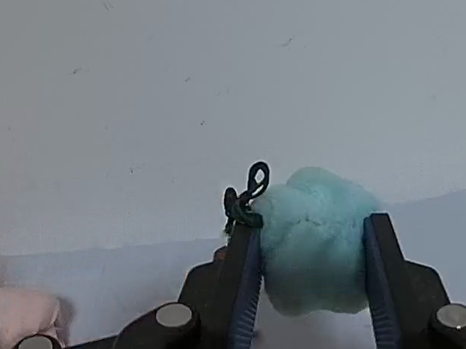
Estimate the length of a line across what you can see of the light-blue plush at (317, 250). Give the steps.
Actual span ≈ 3.8 cm
Endpoints: (315, 168), (320, 309)
Span in pixels = √((320 − 315)² + (309 − 168)²) = 141 px
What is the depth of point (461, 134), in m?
0.235
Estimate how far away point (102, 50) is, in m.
0.194
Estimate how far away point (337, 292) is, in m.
0.110
